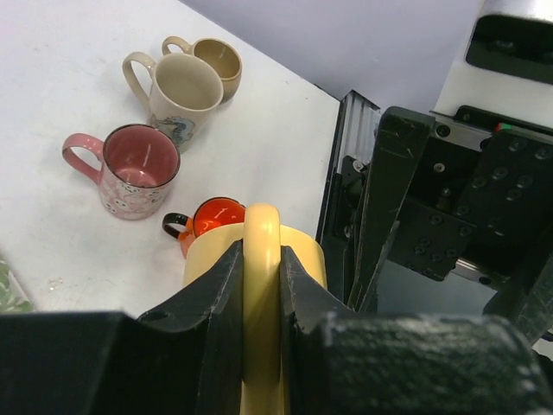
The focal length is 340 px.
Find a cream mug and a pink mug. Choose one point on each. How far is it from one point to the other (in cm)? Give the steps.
Cream mug: pixel (185, 97), depth ≈ 49.6 cm
Pink mug: pixel (139, 157), depth ≈ 47.3 cm
Difference across the image ≈ 10.9 cm
Depth difference = 49.6 - 47.3 = 2.3 cm
Distance = sqrt(difference across the image^2 + depth difference^2) = sqrt(10.9^2 + 2.3^2) = 11.1 cm
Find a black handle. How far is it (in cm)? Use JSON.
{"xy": [171, 218], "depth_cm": 43.7}
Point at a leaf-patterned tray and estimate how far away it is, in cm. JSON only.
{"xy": [14, 302], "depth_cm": 38.4}
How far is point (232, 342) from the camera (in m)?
0.092
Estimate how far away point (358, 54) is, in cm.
75.0
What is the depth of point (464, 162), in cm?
16.0
